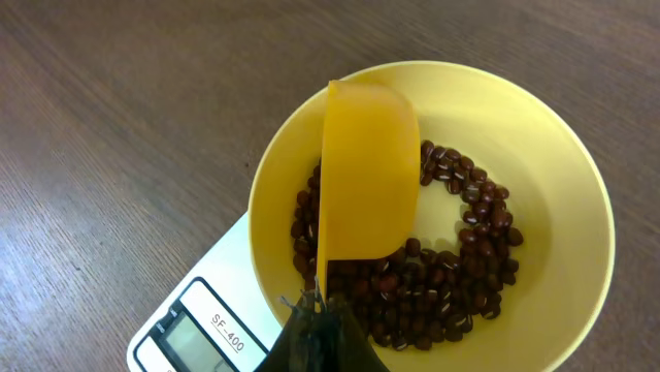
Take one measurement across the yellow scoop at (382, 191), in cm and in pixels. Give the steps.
Actual size ≈ 3.3 cm
Opposite edges: (321, 189), (417, 193)
Size in pixels = √((417 − 321)² + (193 − 189)²) = 96 px
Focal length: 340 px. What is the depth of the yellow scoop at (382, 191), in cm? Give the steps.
Depth = focal length × actual size / size in pixels = 340 × 3.3 / 96 = 11.7 cm
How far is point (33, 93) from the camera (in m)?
0.28
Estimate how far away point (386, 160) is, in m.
0.11
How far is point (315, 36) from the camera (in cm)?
25.7
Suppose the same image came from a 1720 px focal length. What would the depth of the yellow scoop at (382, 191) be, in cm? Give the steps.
Depth = focal length × actual size / size in pixels = 1720 × 3.3 / 96 = 59.1 cm
